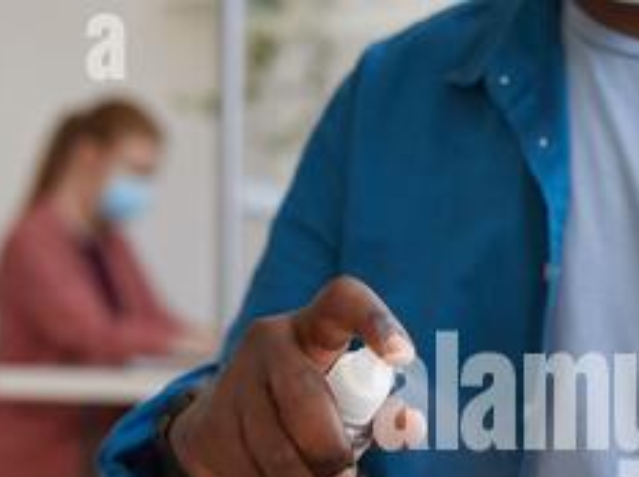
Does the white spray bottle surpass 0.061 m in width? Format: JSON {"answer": false}
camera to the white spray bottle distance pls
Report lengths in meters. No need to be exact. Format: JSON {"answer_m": 1.04}
